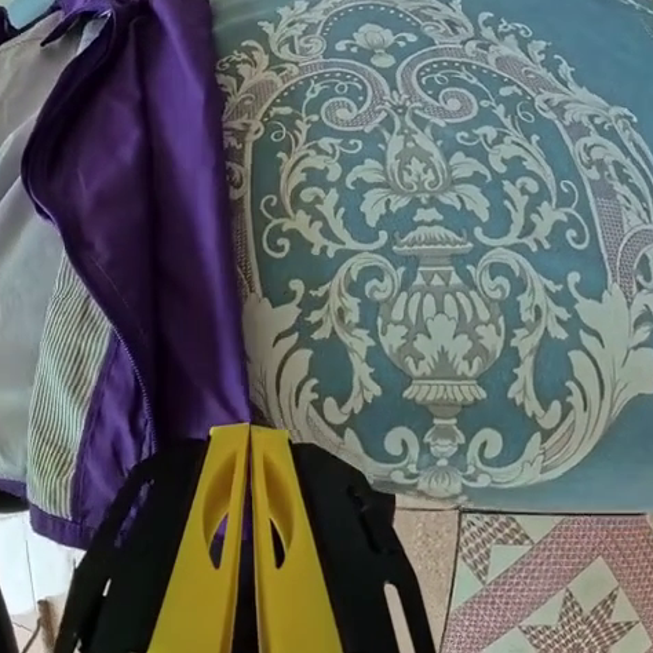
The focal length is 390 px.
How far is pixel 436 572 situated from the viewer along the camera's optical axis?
573 millimetres

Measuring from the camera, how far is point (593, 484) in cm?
17.1

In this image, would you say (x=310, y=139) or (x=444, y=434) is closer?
(x=444, y=434)

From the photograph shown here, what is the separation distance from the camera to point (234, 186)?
241 mm

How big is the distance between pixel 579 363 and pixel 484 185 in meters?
0.105

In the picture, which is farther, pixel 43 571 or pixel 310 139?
pixel 43 571

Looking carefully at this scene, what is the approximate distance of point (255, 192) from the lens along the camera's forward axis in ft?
0.775

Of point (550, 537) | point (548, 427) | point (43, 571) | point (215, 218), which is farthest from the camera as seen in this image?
point (43, 571)

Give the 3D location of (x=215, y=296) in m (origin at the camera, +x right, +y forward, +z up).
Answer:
(-0.058, 0.202, 0.017)

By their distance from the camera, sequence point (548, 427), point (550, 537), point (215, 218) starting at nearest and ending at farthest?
point (548, 427), point (215, 218), point (550, 537)

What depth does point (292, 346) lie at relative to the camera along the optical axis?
7.95 inches

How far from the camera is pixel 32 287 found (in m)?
0.262

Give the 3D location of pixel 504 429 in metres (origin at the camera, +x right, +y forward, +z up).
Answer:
(0.088, 0.177, -0.044)

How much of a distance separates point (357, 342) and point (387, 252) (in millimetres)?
51

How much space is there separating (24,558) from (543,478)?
4.117 feet

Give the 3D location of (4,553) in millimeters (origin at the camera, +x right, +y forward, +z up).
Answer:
(-965, 741, -629)

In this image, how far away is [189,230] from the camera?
0.222 meters

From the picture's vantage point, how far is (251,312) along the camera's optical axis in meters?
0.213

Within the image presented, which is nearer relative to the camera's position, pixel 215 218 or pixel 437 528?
pixel 215 218

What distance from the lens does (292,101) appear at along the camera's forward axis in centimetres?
25.1

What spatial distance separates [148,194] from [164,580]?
243 millimetres

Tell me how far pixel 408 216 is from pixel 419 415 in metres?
0.105

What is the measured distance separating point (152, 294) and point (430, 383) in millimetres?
160
